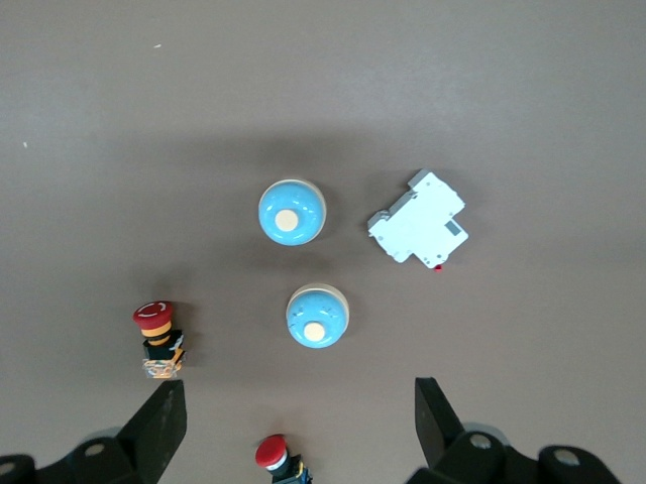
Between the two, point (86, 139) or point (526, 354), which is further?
point (526, 354)

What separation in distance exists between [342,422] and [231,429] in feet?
0.436

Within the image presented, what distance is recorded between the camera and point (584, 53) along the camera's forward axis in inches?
12.69

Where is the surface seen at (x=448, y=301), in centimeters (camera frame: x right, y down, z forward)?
(12.5, 5.9, 39.5)

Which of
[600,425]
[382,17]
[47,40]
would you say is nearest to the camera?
[382,17]

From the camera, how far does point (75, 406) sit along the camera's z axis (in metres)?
0.469

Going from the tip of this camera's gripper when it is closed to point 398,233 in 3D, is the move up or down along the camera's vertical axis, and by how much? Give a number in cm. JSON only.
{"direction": "up", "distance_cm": 6.9}

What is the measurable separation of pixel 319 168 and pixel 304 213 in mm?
50

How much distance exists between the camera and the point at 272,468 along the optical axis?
1.429ft

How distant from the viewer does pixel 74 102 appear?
1.194ft

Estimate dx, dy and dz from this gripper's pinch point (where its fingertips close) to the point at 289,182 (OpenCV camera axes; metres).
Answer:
(-0.022, -0.117, 0.197)

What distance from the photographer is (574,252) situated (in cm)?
37.1

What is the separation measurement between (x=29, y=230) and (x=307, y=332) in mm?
310

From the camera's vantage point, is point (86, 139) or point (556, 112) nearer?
point (556, 112)

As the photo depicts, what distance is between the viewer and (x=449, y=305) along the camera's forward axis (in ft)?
1.300

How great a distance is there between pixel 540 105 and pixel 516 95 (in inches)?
0.91

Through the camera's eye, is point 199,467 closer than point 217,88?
No

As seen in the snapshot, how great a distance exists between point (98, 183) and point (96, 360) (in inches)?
8.21

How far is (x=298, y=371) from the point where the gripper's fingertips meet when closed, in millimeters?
281

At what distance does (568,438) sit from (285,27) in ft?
1.691

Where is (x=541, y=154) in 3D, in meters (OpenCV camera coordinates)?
(0.194, -0.080, 0.348)

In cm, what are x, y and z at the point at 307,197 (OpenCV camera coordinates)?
(-1.6, -4.1, 34.7)

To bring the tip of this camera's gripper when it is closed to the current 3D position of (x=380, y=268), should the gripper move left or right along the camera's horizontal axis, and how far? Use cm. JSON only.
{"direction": "right", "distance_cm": 6.6}

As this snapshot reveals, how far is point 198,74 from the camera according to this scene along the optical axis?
349mm

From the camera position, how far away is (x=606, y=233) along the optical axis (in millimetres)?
364

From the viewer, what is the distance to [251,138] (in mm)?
363

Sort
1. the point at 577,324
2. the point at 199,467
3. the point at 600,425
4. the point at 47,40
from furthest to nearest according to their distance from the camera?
1. the point at 199,467
2. the point at 600,425
3. the point at 577,324
4. the point at 47,40
